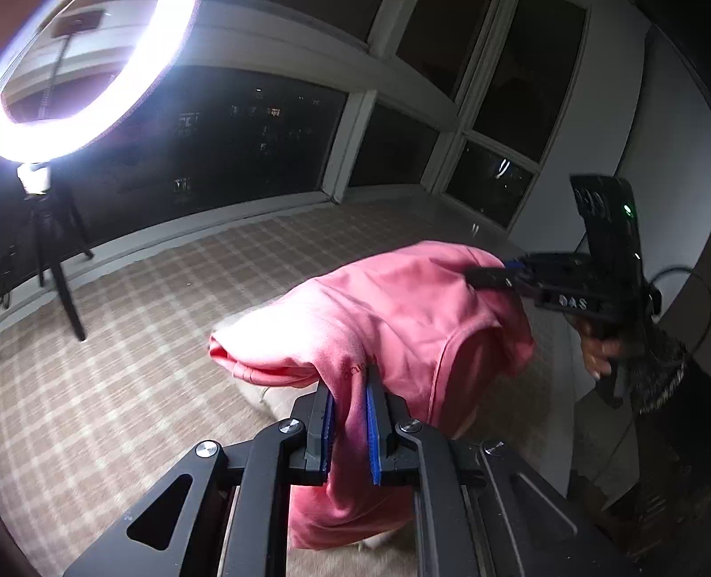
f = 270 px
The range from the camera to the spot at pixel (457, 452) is 6.8 centimetres.
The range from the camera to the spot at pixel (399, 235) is 71.4 centimetres.
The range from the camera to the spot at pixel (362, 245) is 60.2 centimetres.
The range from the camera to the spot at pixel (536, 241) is 104.8 centimetres.
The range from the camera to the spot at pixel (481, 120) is 99.6 centimetres.
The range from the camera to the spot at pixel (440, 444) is 6.7 centimetres.
